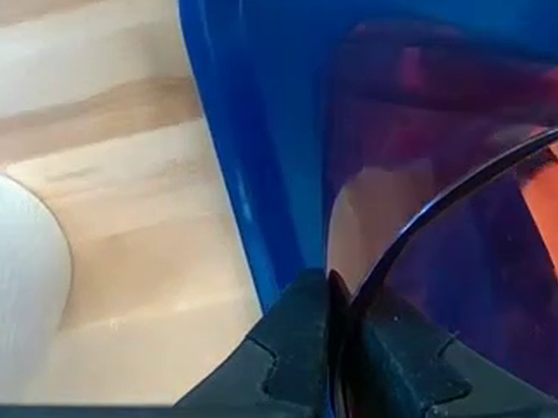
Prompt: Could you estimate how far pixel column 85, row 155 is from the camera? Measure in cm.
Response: Approximately 24.7 cm.

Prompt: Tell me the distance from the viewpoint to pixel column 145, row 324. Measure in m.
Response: About 0.271 m.

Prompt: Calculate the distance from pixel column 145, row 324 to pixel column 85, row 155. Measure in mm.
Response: Roughly 85 mm in a straight line.

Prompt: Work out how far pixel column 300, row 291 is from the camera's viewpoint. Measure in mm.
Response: It's roughly 93 mm from the lens.

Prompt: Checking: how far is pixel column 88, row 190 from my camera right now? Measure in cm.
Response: 25.2 cm from the camera.

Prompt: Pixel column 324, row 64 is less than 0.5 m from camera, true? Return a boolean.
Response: True

